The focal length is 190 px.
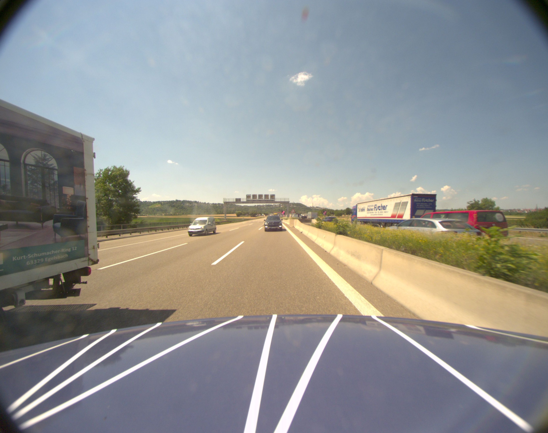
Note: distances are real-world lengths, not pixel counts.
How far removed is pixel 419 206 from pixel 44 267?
77.9ft

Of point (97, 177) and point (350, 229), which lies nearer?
point (97, 177)

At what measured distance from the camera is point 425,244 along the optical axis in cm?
453

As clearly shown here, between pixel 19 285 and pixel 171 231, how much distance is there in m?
24.3

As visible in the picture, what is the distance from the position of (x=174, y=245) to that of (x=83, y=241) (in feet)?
33.1

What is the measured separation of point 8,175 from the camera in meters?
2.34

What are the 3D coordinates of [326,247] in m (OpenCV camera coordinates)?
(2.29, 1.29, 8.64)

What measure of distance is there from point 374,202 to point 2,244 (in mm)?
31301

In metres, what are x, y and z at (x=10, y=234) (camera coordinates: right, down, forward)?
(-3.21, 0.20, 2.33)

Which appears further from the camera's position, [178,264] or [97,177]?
[178,264]

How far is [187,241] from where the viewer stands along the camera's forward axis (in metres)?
14.4

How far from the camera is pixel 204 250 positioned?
10377mm

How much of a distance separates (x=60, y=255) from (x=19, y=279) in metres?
0.51

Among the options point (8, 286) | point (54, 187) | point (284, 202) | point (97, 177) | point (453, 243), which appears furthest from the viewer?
point (284, 202)

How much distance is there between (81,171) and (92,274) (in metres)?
1.76

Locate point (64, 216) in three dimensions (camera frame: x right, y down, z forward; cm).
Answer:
(-322, -4, 294)

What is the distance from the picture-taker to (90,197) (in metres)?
3.34

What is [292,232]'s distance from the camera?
63.5ft

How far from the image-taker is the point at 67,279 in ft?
9.68

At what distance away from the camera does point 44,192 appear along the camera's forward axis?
106 inches

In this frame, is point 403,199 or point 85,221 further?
point 403,199

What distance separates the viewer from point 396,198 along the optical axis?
74.7 feet

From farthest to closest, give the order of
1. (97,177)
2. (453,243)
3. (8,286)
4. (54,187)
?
(453,243) → (97,177) → (54,187) → (8,286)
